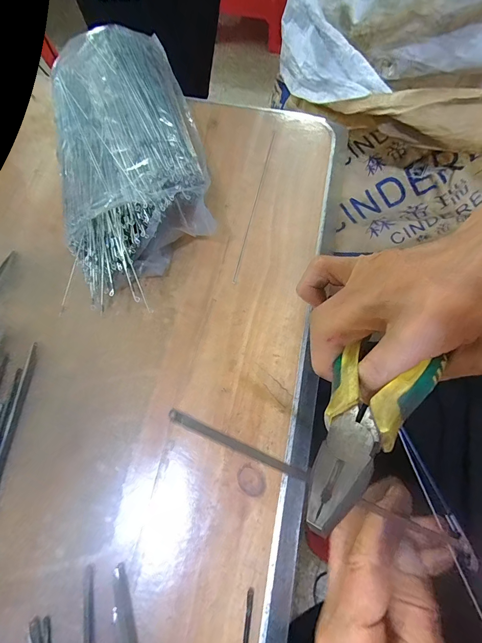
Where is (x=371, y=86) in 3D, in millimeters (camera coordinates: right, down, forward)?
(137, -245, 329)

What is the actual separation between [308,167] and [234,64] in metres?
1.284

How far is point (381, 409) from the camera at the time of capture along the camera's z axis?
0.473ft

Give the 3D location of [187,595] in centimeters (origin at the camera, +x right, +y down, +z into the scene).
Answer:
(-3.4, 17.3, 19.9)

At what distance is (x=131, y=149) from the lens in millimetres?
250

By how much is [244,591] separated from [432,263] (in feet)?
0.737

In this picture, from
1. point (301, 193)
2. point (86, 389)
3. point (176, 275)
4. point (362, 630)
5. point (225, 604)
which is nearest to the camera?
point (362, 630)

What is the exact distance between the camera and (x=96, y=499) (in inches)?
8.46

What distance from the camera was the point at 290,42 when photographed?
0.358m

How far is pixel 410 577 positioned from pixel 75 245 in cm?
29.9

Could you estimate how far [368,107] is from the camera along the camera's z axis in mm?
324

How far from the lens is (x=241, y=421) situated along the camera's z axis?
0.230 m

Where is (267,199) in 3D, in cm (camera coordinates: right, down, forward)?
(2.5, -11.2, 28.9)

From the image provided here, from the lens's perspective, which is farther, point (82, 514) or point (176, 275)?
point (176, 275)

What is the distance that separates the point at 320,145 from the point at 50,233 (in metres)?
0.264

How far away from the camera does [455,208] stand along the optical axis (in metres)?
0.479

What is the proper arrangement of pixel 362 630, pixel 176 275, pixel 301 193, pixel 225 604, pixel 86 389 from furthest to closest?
1. pixel 301 193
2. pixel 176 275
3. pixel 86 389
4. pixel 225 604
5. pixel 362 630

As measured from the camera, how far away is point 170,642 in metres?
0.192

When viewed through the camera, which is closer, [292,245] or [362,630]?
[362,630]

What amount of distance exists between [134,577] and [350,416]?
0.577 feet

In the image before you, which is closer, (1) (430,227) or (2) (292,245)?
(2) (292,245)

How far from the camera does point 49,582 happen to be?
200 millimetres

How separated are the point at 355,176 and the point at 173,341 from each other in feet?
1.259
